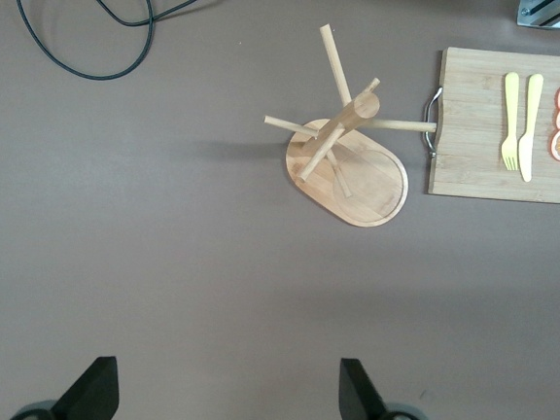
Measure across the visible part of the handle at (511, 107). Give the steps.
Physical size ≈ 10.1 cm
Endpoints: (511, 72), (511, 134)
Size in pixels = 134 − 72 = 62 px
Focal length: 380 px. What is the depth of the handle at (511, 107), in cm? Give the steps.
Distance = focal length × physical size / size in pixels = 380 × 10.1 / 62 = 61.9 cm
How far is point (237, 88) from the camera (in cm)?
62.4
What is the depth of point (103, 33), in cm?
61.0
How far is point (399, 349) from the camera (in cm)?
66.8
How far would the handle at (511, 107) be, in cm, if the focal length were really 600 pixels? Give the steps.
Distance = focal length × physical size / size in pixels = 600 × 10.1 / 62 = 97.7 cm
